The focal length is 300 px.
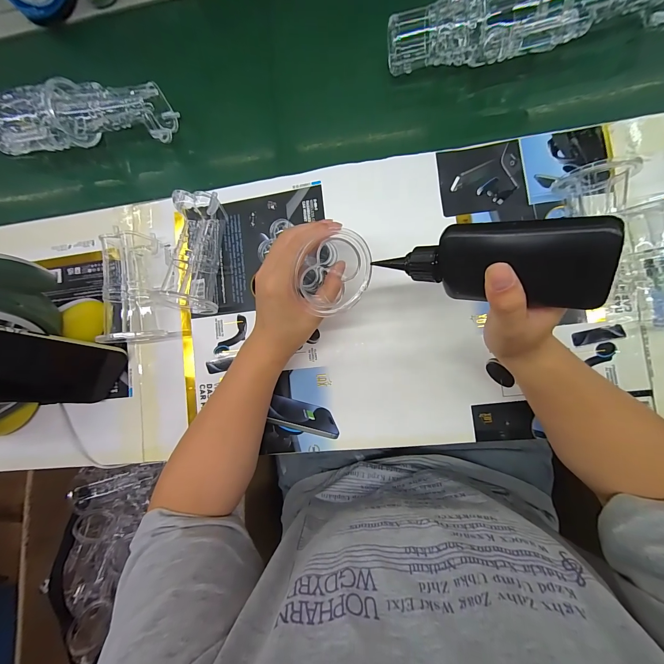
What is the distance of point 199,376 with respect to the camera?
375 millimetres

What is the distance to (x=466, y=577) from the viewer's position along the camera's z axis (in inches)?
8.88

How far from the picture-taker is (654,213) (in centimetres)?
30.2

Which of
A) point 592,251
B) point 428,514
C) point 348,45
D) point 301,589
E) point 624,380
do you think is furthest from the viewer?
point 348,45

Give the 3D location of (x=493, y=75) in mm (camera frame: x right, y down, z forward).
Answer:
(201, -319, 375)

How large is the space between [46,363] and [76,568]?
1.433ft

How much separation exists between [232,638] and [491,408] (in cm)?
30.3

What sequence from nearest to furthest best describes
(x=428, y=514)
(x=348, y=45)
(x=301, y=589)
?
(x=301, y=589)
(x=428, y=514)
(x=348, y=45)

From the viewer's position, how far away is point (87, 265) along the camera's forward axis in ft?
1.330

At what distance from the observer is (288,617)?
8.41 inches

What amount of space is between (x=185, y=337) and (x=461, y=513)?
0.364 m

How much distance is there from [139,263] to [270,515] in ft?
1.441

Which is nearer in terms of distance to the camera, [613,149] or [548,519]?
[613,149]

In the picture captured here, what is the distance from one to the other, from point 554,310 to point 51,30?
2.453ft

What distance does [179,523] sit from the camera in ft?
0.946

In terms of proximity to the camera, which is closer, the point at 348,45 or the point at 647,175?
the point at 647,175

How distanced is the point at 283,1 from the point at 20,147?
0.393 metres

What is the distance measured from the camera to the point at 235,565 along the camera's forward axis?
28.3 centimetres

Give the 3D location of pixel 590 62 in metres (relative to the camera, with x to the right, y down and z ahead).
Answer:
(0.326, -0.340, 0.380)

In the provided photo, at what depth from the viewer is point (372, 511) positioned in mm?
304

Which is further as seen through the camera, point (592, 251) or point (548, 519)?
point (548, 519)

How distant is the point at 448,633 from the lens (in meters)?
0.201

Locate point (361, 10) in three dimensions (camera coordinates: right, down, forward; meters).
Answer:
(0.039, -0.432, 0.405)
